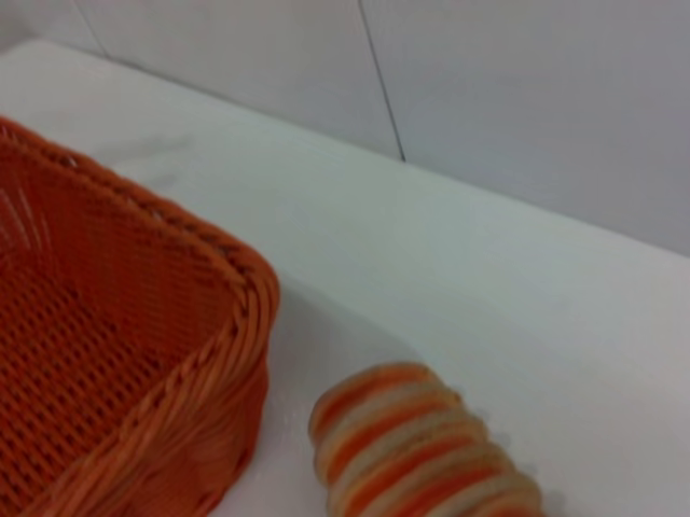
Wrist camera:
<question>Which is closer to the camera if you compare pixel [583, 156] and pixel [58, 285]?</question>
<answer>Pixel [583, 156]</answer>
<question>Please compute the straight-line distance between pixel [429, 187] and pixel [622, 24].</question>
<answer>5.9 inches</answer>
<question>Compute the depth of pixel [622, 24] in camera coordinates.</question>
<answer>9.3 inches</answer>
